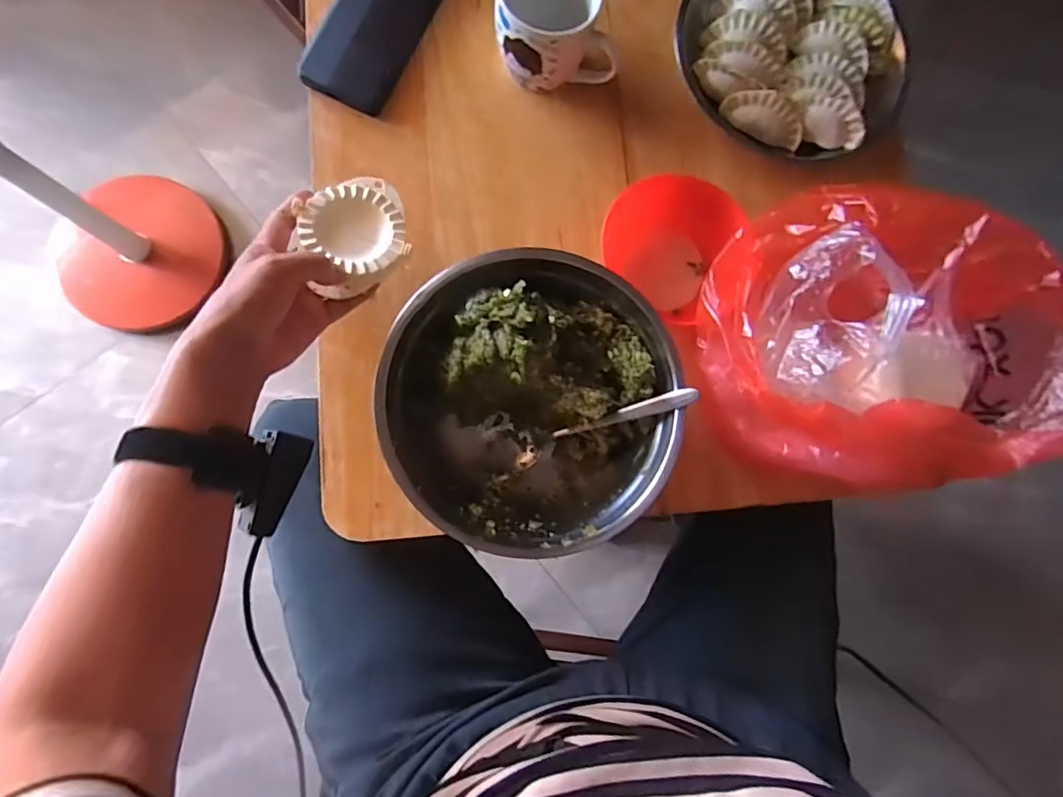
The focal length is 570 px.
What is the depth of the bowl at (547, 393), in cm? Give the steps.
Edges: (374, 411), (684, 411)
True span ≈ 24.3 cm
Span in the image = 684 - 374 = 310 px
Depth = focal length * true span / span in the image = 570 * 24.3 / 310 = 44.7 cm
